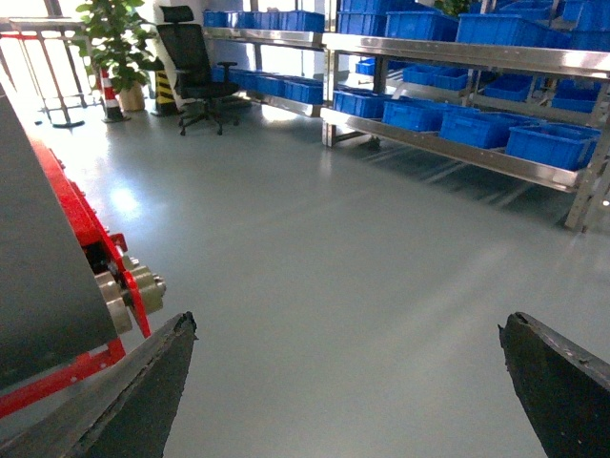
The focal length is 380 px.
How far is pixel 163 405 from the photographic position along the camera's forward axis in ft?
0.27

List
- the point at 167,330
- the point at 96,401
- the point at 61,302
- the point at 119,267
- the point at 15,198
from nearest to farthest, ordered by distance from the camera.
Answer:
the point at 96,401
the point at 167,330
the point at 61,302
the point at 119,267
the point at 15,198

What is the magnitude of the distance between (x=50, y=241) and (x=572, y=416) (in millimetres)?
631

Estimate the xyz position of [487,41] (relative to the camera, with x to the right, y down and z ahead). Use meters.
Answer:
(0.964, -1.072, 2.069)

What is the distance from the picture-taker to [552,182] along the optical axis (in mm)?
2011

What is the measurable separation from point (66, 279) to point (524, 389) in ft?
1.72

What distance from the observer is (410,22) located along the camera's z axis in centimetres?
230.6

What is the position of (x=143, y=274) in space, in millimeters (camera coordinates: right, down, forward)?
(-226, 49, 516)

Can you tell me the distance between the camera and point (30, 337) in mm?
420

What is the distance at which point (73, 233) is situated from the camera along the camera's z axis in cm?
56.7

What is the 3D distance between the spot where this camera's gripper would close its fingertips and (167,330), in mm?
44

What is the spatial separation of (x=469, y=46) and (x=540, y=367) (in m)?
2.42

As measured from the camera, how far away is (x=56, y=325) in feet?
1.43

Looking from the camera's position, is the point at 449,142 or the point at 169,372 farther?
the point at 449,142

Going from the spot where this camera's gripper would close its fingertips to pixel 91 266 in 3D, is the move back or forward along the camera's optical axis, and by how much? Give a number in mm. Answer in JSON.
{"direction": "forward", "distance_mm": 462}

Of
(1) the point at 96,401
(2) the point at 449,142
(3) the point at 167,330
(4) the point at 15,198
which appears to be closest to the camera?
(1) the point at 96,401

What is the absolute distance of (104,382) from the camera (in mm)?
71

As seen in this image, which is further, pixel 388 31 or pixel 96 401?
pixel 388 31

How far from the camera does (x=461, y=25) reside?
7.063 ft

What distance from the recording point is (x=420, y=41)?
89.81 inches

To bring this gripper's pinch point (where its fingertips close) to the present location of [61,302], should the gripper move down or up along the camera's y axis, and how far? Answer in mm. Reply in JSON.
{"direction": "down", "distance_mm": 54}

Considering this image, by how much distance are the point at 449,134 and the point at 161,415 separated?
8.553ft

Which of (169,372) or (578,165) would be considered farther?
(578,165)

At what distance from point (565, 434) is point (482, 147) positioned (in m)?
2.49

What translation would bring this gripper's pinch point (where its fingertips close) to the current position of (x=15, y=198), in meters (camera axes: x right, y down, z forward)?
(-0.520, -0.091, 0.560)

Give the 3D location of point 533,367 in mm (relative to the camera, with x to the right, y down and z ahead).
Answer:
(51, 30, 86)

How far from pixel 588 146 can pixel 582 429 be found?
2.46m
